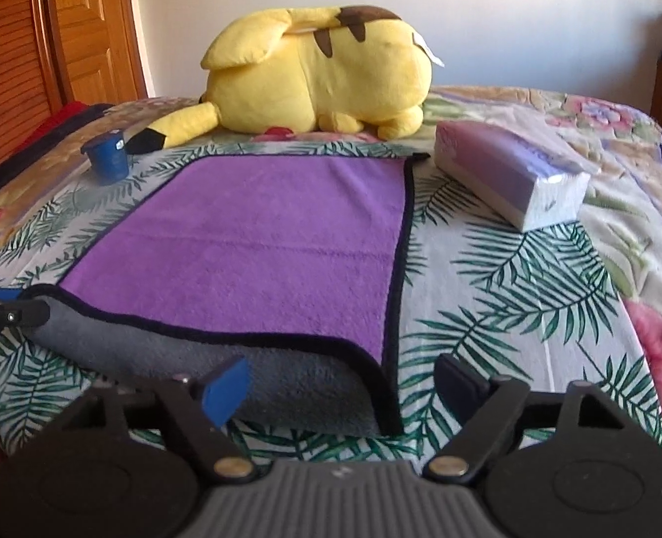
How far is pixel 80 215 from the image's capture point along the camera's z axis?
0.38 metres

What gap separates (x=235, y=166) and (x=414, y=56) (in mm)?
315

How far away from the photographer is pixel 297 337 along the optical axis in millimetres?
177

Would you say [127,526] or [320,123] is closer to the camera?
[127,526]

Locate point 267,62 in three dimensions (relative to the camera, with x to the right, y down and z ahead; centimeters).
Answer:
(-10.3, -32.6, 50.7)

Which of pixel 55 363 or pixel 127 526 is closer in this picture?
pixel 127 526

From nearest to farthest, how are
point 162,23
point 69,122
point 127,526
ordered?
point 127,526, point 69,122, point 162,23

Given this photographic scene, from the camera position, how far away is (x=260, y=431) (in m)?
0.17

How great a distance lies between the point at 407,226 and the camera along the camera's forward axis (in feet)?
0.98

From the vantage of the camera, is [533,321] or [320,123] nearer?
[533,321]

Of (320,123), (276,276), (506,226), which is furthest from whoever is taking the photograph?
(320,123)

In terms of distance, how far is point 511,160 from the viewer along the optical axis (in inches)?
11.00

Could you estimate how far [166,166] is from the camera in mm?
459

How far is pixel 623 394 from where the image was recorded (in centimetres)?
15.8

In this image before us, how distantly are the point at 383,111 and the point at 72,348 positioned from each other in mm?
513

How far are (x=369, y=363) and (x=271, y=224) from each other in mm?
187

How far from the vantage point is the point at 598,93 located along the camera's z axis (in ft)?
3.75

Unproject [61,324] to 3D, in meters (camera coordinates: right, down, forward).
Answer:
(-0.198, 0.040, 0.211)

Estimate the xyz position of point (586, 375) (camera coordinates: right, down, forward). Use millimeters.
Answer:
(153, 64, 174)

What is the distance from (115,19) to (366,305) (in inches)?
76.49

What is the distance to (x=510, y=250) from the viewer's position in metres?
0.27

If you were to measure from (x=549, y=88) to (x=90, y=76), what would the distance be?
2.03 metres

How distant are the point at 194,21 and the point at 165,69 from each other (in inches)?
12.47
